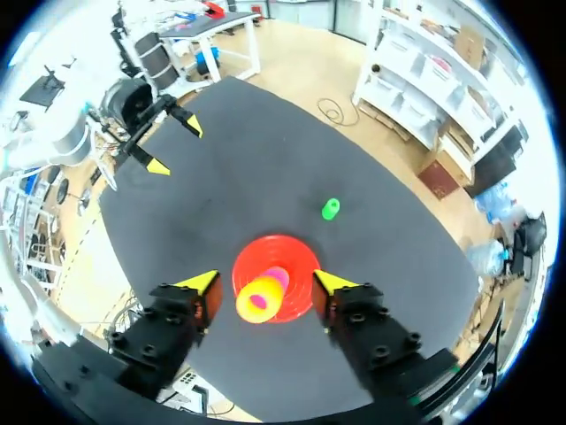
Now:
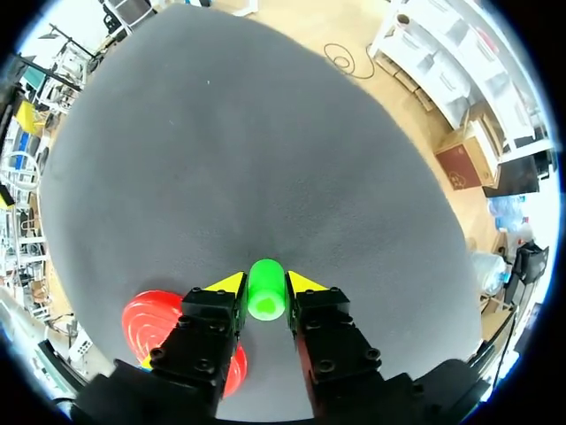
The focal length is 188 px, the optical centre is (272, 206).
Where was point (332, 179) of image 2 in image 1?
[344, 176]
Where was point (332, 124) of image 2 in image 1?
[340, 156]
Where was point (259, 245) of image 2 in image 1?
[322, 202]
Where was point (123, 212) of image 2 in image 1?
[242, 197]
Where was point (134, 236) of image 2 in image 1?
[253, 209]
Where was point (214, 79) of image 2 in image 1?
[288, 137]
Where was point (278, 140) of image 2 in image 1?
[322, 163]
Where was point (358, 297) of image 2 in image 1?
[366, 222]
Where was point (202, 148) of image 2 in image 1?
[291, 167]
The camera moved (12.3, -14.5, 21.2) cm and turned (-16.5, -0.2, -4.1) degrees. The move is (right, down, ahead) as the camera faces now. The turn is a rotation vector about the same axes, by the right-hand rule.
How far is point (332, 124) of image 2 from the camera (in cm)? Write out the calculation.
Match in image 1: (340, 156)
Lens distortion: too large to triangulate
Depth by eye ≈ 15.5 cm
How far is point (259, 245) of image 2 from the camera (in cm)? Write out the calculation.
Match in image 1: (322, 202)
Lens distortion: small
With the camera's turn undone = (322, 202) rotated by (16.5, 0.2, 4.1) degrees = (327, 150)
Parallax in y = 150 - 245 = -95 px
Pixels from centre = 150 - 206 = -56 px
Depth = (focal length · move down - pixels from centre · move ahead) / parallax = (188 · (-14.5) - (-56) · 21.2) / (-95) = (-2726 - (-1187.2)) / (-95) = -1538.8 / (-95) = 16.2 cm
